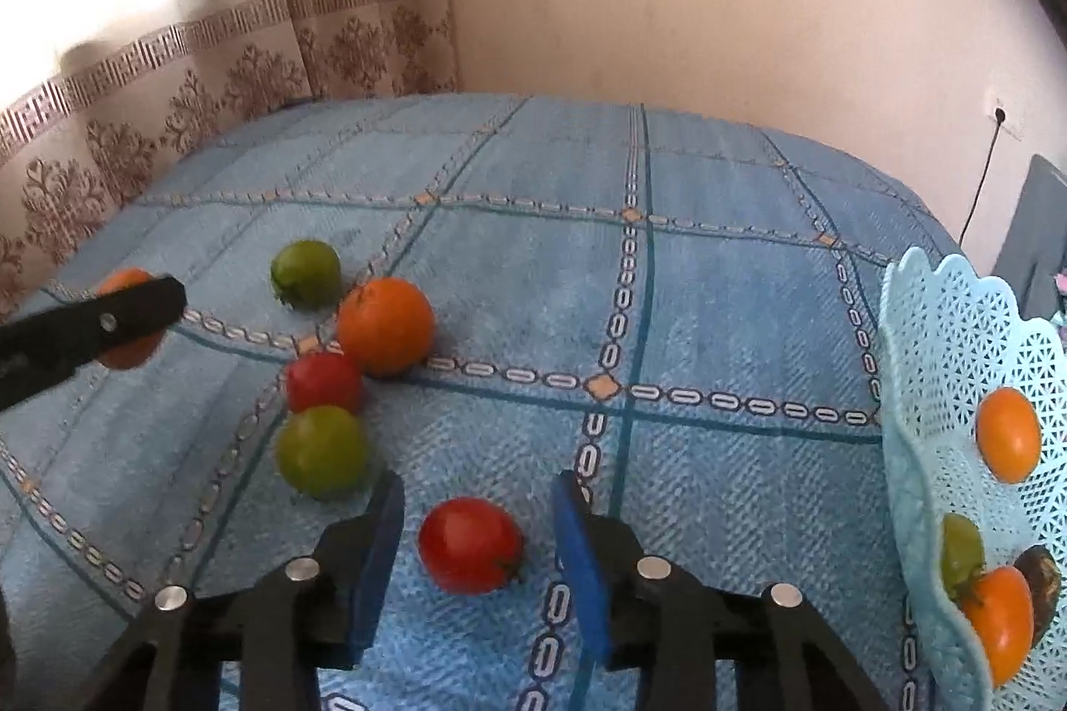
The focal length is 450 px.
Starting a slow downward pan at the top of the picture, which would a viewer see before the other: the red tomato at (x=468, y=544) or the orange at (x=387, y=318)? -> the orange
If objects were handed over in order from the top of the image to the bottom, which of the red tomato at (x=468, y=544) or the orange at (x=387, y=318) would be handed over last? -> the red tomato
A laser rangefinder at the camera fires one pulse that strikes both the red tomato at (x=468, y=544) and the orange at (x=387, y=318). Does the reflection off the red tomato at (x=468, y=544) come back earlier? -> yes
